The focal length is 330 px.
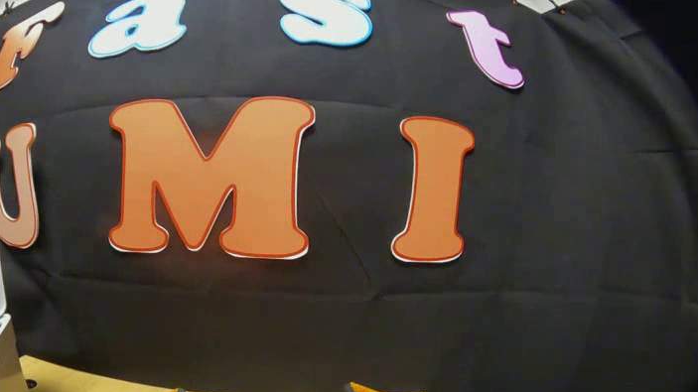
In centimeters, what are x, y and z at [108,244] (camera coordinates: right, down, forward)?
(-41.5, 8.3, 43.2)

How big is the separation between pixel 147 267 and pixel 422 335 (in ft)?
1.801

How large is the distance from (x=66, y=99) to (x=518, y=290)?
1062 millimetres

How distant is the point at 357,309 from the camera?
53.6 cm

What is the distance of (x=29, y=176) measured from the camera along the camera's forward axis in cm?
37.9

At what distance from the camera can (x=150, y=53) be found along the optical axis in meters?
0.471

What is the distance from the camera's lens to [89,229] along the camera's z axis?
1.393 ft

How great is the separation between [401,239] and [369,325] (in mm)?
187

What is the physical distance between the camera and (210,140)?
1.552 ft

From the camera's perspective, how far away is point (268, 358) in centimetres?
50.8

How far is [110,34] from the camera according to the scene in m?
0.460

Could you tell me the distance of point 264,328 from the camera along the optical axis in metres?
0.501

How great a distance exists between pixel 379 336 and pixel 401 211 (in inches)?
10.54

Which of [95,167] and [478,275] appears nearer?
[95,167]

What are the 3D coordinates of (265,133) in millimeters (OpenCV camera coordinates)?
(-127, -117, 492)

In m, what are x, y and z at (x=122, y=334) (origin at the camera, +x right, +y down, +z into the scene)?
(-0.429, 0.300, 0.441)

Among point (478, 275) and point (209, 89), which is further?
point (478, 275)

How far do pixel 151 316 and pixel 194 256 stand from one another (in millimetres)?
167

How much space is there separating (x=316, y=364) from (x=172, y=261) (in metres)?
0.355

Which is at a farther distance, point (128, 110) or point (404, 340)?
point (404, 340)

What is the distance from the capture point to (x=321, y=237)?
514 millimetres
